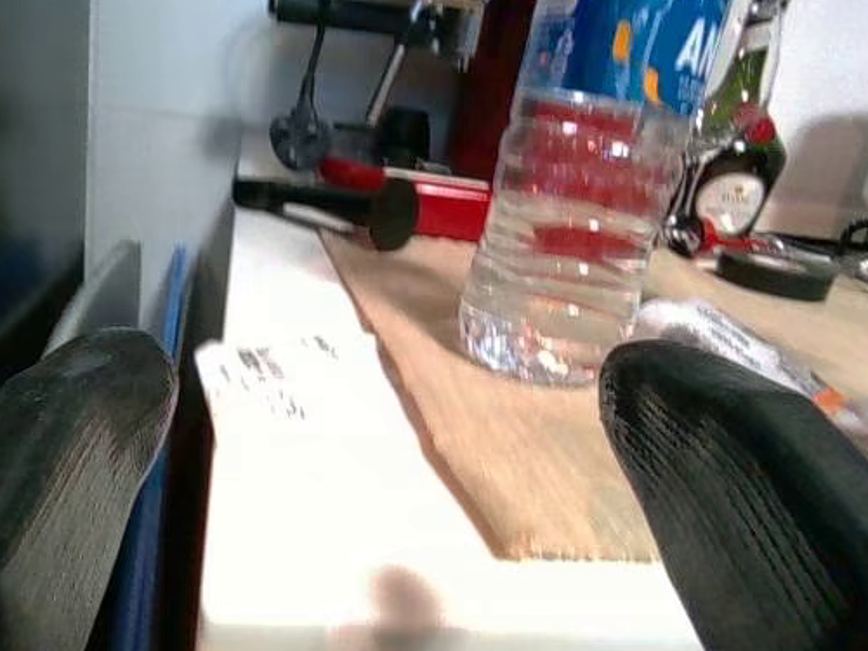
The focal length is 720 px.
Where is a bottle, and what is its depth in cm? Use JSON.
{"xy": [606, 138], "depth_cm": 23.2}
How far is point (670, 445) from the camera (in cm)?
8.4
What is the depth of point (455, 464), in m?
0.198
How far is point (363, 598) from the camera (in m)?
0.151
